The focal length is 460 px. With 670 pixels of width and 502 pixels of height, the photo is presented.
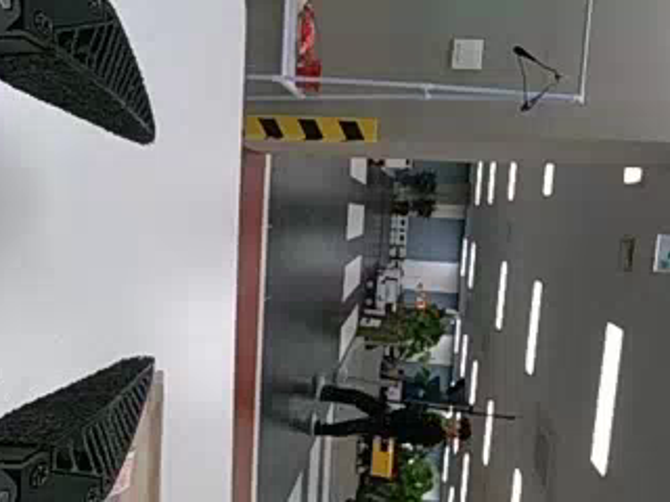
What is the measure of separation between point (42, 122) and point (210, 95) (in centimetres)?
20.7

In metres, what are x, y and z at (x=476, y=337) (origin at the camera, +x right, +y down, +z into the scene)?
(2.985, 1.834, 9.591)

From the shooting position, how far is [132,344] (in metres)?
0.341

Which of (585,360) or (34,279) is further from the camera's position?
(585,360)

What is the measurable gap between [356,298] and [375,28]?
658.8cm

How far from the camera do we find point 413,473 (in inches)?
389.62

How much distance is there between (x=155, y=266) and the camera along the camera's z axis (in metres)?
0.365

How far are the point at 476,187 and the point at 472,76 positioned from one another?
8.093 meters

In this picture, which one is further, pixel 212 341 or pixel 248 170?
pixel 248 170

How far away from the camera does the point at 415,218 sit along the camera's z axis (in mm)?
10156

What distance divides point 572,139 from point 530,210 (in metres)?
5.377

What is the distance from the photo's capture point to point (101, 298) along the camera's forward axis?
0.302m

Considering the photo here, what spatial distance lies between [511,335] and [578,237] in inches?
123.73

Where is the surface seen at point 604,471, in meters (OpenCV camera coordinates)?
(2.240, 1.840, 3.761)

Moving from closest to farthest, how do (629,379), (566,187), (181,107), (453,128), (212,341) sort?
(181,107) → (212,341) → (453,128) → (629,379) → (566,187)

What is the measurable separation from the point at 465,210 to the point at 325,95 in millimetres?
8460

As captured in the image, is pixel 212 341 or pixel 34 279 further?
pixel 212 341

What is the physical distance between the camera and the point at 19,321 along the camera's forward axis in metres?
0.239

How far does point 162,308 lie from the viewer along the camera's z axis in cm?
37.8

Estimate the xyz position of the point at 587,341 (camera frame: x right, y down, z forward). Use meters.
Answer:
(2.436, 0.879, 4.371)

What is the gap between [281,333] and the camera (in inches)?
149.01

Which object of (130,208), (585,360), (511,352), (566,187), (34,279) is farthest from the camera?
(511,352)

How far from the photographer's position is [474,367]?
9.698 m
